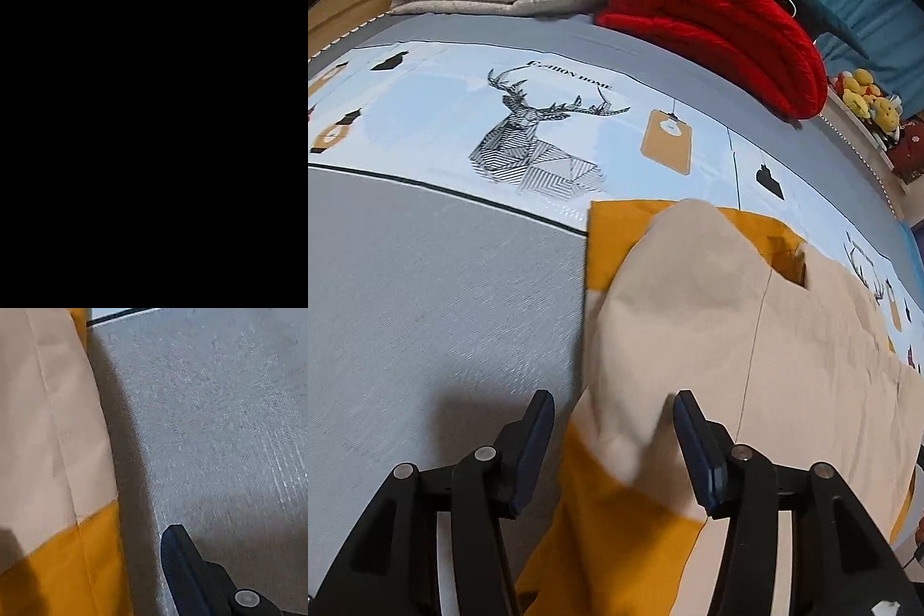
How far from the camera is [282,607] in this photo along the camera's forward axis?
150mm

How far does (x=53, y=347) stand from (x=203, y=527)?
11.4 cm

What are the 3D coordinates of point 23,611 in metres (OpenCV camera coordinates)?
(-0.050, 0.062, 0.125)

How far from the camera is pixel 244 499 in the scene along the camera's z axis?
0.167 meters

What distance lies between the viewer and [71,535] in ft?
0.445

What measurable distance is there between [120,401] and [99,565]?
0.302ft

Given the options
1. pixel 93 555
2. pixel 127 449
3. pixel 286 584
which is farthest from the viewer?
pixel 127 449

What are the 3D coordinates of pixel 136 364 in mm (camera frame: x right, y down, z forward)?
(-9, -55, 193)

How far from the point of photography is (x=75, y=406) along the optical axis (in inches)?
5.99

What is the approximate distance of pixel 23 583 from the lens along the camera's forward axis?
0.424 feet

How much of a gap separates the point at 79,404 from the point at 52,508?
4.9cm

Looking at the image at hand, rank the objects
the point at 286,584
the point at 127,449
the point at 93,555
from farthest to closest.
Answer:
the point at 127,449 → the point at 286,584 → the point at 93,555

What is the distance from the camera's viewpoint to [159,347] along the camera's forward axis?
0.195m

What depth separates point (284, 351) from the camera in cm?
18.9

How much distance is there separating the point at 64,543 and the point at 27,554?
0.055 feet

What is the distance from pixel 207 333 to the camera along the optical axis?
0.196 m

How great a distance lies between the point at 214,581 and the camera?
0.089m

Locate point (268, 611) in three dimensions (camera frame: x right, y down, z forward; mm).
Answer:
(30, 36, 77)

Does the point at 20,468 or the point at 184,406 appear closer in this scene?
the point at 20,468

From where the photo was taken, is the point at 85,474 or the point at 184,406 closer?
the point at 85,474

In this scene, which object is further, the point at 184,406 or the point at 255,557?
the point at 184,406

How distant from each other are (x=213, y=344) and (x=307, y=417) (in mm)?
69

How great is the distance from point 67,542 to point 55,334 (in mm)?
102
